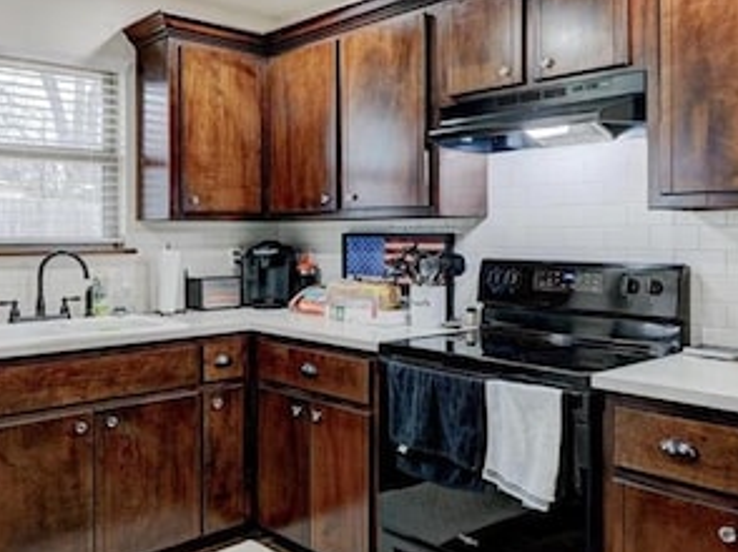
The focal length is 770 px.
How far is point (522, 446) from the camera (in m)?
2.25
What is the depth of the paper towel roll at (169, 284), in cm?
372.3
